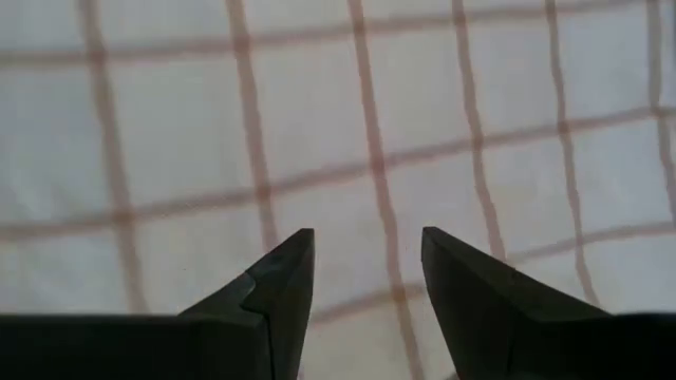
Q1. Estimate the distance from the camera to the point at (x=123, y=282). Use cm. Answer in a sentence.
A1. The depth is 15 centimeters.

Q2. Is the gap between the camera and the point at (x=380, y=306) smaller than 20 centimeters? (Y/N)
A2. Y

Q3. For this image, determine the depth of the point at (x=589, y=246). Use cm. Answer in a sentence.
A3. I'd estimate 19 centimeters.

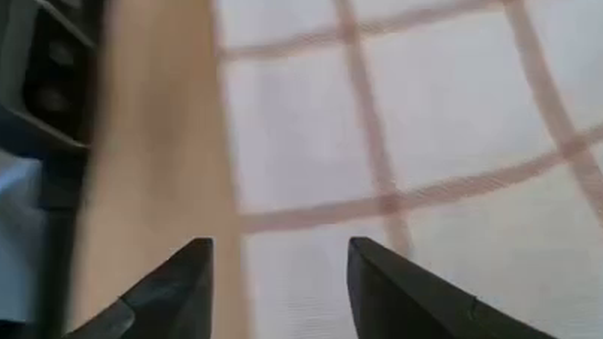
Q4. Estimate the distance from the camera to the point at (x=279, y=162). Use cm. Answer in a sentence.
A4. The depth is 17 centimeters.

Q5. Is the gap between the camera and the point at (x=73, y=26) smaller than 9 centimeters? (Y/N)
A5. N

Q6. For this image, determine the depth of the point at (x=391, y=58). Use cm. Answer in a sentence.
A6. I'd estimate 17 centimeters.

